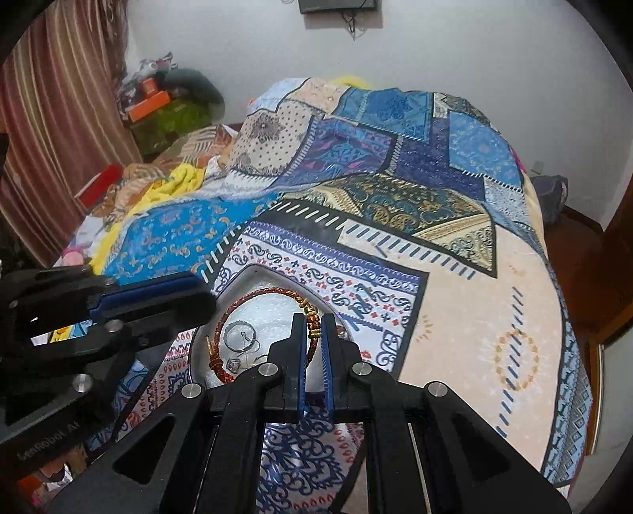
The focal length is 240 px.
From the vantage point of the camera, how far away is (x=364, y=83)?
1.06m

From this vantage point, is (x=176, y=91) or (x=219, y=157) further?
(x=176, y=91)

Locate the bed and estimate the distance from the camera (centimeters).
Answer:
(454, 316), 16.9 centimeters

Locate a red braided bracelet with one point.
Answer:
[253,294]

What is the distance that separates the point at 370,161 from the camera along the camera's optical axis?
0.39m

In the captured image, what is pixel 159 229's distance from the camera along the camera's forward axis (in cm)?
27.0

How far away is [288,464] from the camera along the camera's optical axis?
10.9 cm

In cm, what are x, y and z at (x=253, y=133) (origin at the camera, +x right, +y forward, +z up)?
(-13.4, 52.9, 31.2)

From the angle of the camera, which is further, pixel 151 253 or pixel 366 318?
pixel 151 253

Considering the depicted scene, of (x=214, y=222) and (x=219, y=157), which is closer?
(x=214, y=222)

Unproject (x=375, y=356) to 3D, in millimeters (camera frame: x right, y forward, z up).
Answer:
(48, 160, -68)

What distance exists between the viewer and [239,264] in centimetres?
21.3

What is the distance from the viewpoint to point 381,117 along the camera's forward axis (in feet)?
1.77

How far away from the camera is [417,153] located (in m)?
0.46

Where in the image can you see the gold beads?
[313, 319]

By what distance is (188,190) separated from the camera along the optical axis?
56.2 centimetres

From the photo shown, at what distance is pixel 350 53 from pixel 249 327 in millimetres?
1421

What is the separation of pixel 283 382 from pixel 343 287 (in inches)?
4.97

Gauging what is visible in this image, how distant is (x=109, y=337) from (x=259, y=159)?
504mm
